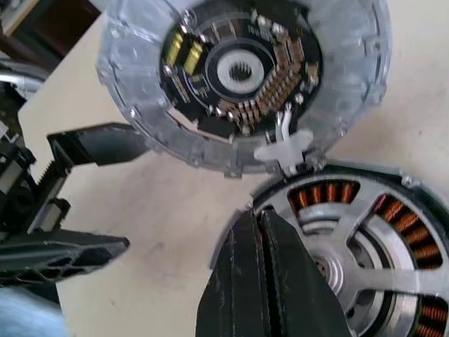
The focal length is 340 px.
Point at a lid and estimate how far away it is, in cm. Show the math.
Location: (243, 68)
Edges: (98, 70), (388, 70)
Apparent span = 388 − 98 = 290 px
Real span ≈ 8.7 cm
Depth = focal length × real span ÷ apparent span = 340 × 8.7 ÷ 290 = 10.2 cm
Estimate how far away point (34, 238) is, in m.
0.139
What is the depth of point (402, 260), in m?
0.102
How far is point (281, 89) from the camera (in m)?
0.111
